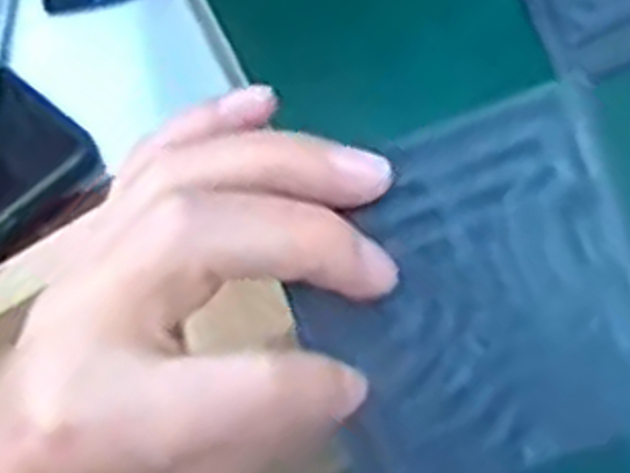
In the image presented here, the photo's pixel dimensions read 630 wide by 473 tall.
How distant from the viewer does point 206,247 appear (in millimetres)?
236

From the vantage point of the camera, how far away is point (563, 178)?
253 millimetres

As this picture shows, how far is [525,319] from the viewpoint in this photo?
25.6cm

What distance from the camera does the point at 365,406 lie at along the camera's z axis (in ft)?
0.851

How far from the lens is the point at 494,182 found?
253 mm

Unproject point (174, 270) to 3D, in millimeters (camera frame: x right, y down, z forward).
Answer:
(-26, 6, 237)

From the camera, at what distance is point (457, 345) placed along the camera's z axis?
0.846 ft

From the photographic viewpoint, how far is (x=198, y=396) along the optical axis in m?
0.240

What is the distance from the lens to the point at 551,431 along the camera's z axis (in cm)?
25.6

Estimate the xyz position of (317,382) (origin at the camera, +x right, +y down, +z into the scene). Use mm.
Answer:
(1, 30, 247)

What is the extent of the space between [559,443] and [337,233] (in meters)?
0.070

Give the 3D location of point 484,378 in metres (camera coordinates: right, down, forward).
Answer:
(0.038, 0.032, 0.258)

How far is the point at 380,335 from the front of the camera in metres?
0.259
